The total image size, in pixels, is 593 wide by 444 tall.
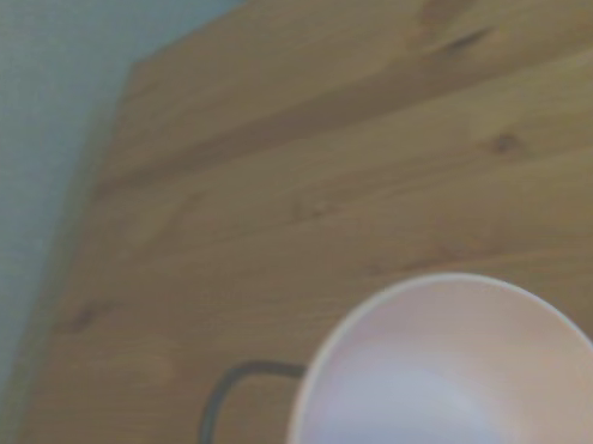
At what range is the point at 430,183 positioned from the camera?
384mm

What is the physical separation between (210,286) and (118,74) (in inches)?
15.97

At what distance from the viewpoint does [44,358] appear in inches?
22.15

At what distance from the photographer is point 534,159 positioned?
0.349 meters

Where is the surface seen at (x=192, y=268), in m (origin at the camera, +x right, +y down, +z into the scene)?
(-0.069, 0.031, 0.488)

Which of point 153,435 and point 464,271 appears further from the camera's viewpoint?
point 153,435

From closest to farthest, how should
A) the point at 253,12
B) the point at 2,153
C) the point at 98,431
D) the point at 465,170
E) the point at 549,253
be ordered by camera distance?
the point at 549,253, the point at 465,170, the point at 98,431, the point at 253,12, the point at 2,153

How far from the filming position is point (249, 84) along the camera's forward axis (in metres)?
0.534

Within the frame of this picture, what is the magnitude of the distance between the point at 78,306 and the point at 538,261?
1.189ft

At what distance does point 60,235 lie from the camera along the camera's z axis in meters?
0.700

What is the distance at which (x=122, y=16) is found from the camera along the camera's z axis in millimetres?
812

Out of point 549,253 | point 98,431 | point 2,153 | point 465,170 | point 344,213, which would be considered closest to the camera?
point 549,253

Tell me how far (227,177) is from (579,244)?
0.831 feet

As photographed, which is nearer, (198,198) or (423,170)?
(423,170)

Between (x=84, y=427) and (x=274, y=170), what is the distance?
214mm

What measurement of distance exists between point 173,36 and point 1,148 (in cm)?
27.5

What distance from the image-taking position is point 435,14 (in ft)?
1.425

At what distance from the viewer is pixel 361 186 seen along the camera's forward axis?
41.6 cm

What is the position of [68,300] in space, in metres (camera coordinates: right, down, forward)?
(-0.178, 0.062, 0.575)

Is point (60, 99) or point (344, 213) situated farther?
point (60, 99)

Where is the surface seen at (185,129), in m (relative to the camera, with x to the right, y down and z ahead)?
(-0.087, -0.072, 0.568)

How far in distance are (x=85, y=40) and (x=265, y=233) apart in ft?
1.391

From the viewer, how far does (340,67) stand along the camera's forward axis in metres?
0.473
